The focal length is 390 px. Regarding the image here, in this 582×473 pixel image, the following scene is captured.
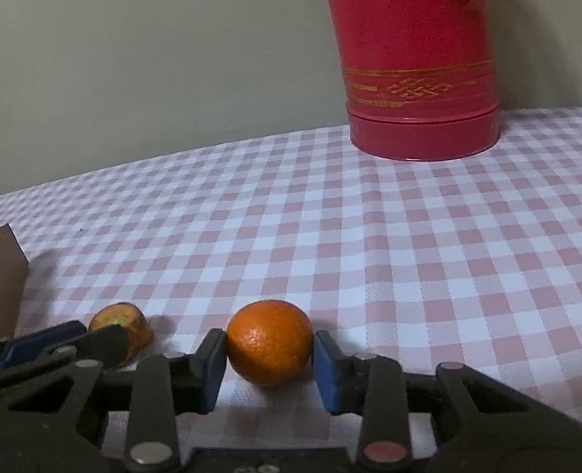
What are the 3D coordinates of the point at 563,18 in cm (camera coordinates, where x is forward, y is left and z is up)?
(33.4, -32.3, 25.5)

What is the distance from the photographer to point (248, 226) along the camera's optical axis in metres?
0.288

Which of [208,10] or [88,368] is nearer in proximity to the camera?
[88,368]

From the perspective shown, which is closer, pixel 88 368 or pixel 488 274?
pixel 88 368

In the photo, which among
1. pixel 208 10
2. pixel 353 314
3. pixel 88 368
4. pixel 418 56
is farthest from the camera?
pixel 208 10

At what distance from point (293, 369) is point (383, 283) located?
8.9cm

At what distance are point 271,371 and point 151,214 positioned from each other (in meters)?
0.249

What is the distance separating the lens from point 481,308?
0.178 metres

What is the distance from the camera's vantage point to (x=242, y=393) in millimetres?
166

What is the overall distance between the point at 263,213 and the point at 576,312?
0.732 feet

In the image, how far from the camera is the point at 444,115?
29.8cm

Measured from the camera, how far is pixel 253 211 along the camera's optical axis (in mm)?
306

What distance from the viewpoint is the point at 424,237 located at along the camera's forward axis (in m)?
0.236

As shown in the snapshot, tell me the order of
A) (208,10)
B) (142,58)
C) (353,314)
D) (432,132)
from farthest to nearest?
(142,58) → (208,10) → (432,132) → (353,314)

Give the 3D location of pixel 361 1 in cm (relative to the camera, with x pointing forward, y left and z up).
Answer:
(27.4, -5.8, 18.6)

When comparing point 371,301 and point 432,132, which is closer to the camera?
point 371,301

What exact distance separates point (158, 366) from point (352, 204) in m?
0.218

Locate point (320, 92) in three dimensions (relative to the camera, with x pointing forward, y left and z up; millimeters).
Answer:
(446, -36, 169)

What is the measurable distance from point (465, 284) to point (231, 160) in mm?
281

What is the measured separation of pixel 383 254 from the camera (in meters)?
0.229

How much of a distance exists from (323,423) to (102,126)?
50.9 cm

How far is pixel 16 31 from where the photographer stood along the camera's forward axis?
0.430m

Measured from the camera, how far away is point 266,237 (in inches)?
10.63
